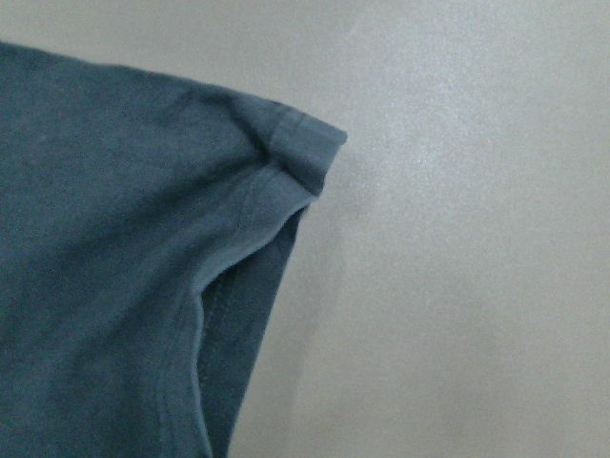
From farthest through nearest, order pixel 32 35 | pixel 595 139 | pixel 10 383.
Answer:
pixel 595 139, pixel 32 35, pixel 10 383

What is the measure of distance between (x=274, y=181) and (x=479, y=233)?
86mm

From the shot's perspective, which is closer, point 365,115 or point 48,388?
point 48,388

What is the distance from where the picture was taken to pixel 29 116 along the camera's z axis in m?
0.161

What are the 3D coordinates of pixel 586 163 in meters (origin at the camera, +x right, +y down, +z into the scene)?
(0.120, -0.027, 0.188)

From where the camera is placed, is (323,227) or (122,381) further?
(323,227)

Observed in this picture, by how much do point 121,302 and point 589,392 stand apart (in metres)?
0.182

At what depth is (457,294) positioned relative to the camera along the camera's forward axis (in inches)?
6.84

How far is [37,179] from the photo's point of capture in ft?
0.515

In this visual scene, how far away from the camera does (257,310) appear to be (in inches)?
6.33

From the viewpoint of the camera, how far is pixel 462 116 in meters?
0.184

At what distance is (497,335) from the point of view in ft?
0.569

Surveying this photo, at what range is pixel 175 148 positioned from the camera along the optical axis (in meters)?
0.162

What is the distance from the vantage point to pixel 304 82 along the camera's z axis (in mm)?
178

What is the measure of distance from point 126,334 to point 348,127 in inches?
4.47

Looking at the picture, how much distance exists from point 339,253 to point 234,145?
5.7cm

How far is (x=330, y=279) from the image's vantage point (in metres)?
0.169

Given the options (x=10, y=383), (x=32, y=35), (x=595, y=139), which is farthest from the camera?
(x=595, y=139)

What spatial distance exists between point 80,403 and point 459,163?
0.167 metres

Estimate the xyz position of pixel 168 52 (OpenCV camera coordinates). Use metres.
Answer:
(-0.054, -0.069, 0.174)

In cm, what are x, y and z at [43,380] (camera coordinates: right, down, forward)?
(-8.8, 5.1, 14.7)

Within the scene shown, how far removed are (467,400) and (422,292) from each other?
0.145ft
